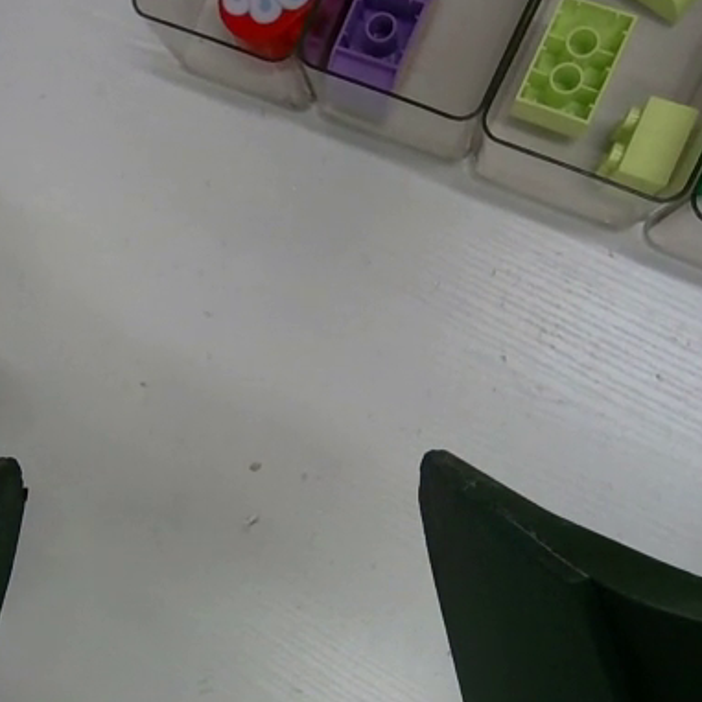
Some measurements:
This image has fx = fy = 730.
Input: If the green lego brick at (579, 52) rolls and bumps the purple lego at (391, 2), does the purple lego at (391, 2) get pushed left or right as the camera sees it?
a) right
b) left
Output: b) left
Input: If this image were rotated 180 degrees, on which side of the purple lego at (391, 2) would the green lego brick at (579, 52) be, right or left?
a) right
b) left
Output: b) left
